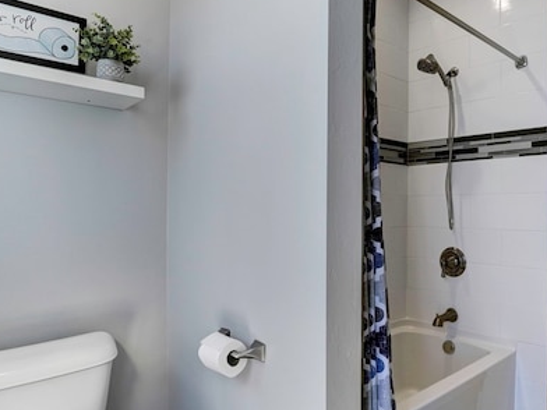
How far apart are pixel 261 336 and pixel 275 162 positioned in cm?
49

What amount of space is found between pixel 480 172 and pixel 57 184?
1934 millimetres

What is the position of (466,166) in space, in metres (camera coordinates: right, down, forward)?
(1.08, -0.22, 2.22)

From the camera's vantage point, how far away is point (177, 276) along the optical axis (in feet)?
5.42

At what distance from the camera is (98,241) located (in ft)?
5.16

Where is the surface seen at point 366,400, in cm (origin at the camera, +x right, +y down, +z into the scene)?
(27, 56, 116)

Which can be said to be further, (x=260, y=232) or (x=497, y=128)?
(x=497, y=128)

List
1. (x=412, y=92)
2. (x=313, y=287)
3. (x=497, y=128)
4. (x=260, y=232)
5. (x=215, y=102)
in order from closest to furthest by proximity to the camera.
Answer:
(x=313, y=287)
(x=260, y=232)
(x=215, y=102)
(x=497, y=128)
(x=412, y=92)

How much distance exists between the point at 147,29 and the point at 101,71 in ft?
1.11

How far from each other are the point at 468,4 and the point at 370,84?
1.49 metres

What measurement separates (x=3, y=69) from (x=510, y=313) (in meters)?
2.27

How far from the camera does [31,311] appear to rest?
146 cm

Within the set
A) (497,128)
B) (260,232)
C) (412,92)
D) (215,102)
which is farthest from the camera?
(412,92)

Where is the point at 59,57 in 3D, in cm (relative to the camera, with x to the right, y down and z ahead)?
(-65, -45, 142)

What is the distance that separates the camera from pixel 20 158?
145 centimetres

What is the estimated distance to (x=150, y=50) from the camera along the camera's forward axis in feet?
5.50

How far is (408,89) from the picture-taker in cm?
253

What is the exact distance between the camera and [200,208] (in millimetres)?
1503

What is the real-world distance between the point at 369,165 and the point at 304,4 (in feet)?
1.52

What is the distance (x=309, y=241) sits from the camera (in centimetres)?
102

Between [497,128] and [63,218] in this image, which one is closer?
[63,218]

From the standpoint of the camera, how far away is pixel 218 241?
4.58ft

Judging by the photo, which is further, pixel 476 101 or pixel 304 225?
pixel 476 101
